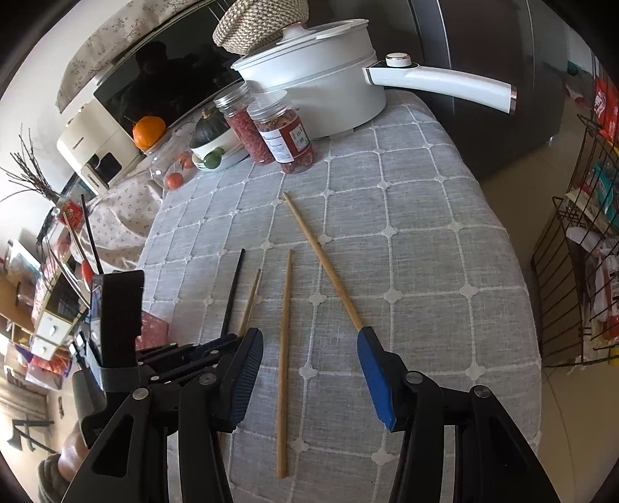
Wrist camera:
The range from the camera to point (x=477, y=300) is 169 mm.
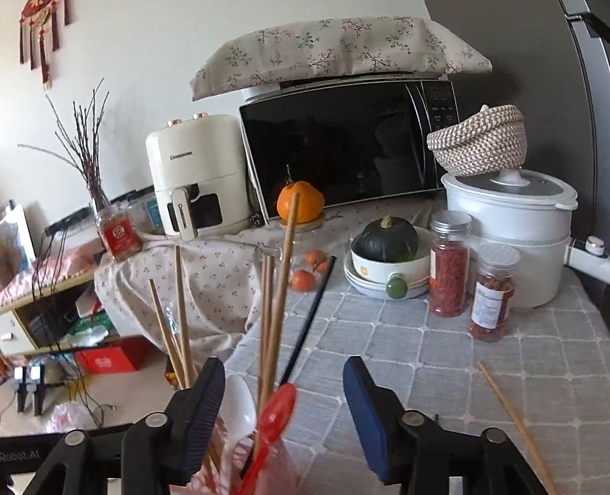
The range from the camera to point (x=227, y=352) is 664 mm.
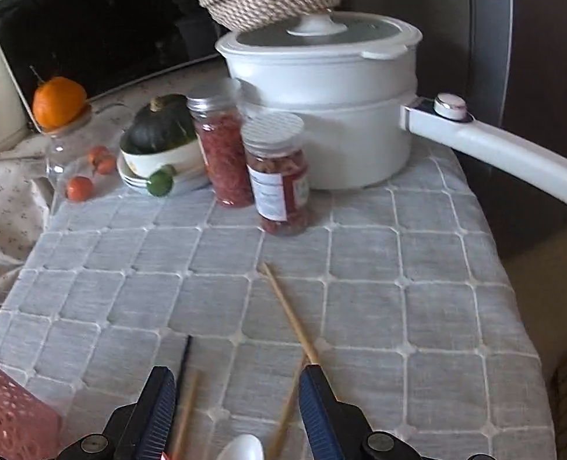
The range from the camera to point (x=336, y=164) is 383 mm.
